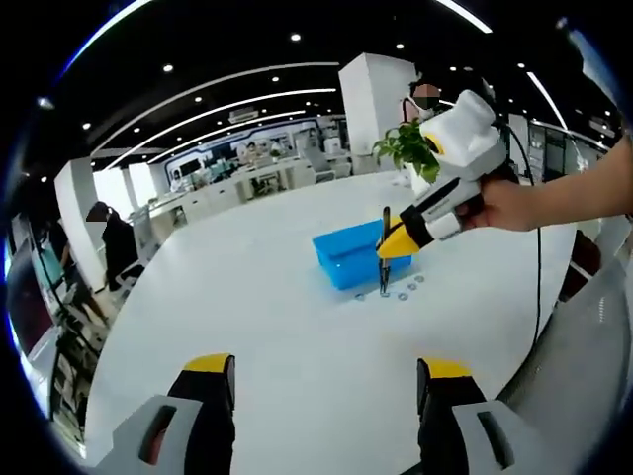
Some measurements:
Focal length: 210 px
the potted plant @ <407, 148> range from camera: 63.6 centimetres
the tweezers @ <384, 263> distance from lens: 25.0 centimetres
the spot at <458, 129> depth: 13.2 centimetres
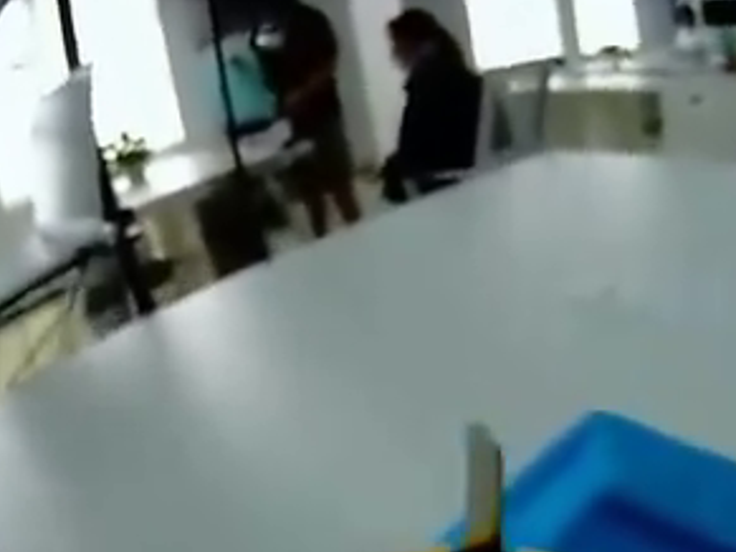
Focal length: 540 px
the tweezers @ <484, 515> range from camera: 9.0 centimetres
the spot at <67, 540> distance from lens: 31.7 centimetres
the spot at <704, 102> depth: 205.9 centimetres
